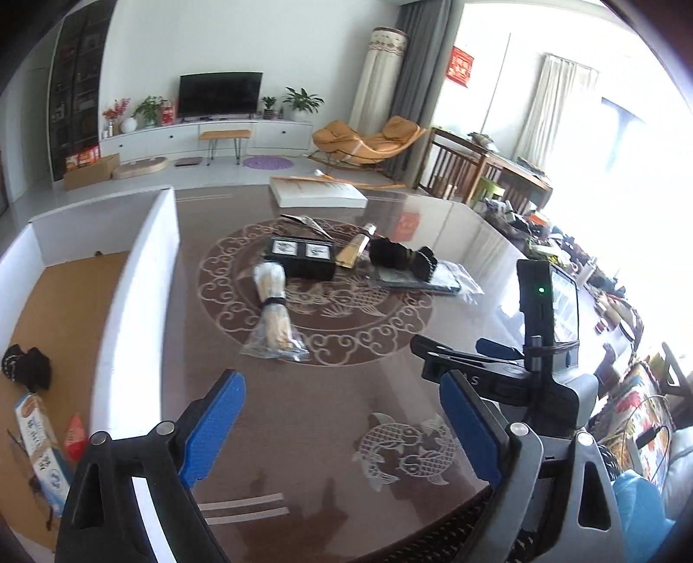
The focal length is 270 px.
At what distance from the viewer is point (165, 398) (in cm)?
20.5

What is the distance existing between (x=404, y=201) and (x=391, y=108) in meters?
2.51

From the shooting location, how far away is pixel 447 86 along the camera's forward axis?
1850 mm

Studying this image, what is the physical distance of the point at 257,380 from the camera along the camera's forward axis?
247 millimetres

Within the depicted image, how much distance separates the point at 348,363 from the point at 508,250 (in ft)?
2.12

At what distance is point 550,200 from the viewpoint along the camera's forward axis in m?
2.31

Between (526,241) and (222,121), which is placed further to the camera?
(222,121)

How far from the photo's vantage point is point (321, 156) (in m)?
2.38

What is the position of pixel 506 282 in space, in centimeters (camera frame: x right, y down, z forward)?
(37.4, -4.0, 51.3)

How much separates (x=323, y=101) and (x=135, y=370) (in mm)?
3224

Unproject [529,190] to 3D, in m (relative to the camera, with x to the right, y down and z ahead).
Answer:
(2.351, -1.359, 2.487)

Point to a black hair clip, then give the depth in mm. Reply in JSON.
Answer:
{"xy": [402, 256], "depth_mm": 400}

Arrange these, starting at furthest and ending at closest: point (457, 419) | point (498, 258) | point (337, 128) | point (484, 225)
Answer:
point (337, 128) → point (484, 225) → point (498, 258) → point (457, 419)

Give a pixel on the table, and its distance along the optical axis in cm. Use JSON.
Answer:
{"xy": [347, 381], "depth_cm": 26.9}

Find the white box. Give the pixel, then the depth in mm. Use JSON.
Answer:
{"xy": [143, 277], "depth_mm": 201}

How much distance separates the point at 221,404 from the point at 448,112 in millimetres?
3035

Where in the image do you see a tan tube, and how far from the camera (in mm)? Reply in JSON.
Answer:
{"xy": [354, 249], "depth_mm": 433}

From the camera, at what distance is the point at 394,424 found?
0.795 ft

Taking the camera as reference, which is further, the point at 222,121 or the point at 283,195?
the point at 222,121

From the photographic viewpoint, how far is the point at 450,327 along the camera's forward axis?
36.4cm

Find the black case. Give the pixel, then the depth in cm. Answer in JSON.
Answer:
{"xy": [301, 256], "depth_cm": 35.4}

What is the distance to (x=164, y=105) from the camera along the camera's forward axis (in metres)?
1.73
